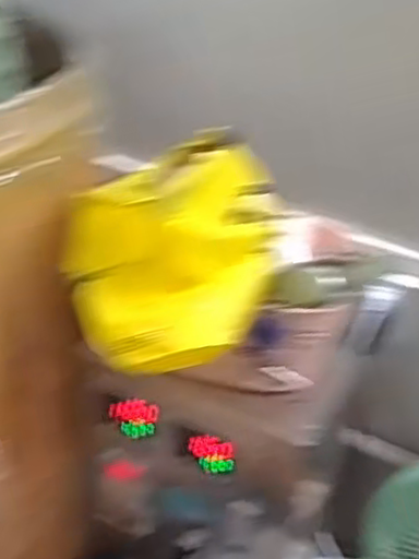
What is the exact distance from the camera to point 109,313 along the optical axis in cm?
60.4

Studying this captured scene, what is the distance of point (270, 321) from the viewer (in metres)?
0.650

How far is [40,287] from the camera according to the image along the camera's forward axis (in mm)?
726

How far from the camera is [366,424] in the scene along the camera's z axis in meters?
1.031

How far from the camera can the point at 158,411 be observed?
742 millimetres

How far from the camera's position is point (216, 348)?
590mm

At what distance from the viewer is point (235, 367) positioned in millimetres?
685

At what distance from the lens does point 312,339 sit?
678 millimetres

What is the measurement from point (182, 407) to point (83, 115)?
11.36 inches

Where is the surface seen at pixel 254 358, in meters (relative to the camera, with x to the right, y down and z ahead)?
(0.039, 0.070, 0.672)

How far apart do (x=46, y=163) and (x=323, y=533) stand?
655 mm

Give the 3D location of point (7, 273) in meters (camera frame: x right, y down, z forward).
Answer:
(-0.182, -0.004, 0.698)

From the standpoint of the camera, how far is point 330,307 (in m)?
0.660

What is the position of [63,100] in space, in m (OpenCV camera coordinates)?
(-0.131, -0.158, 0.706)
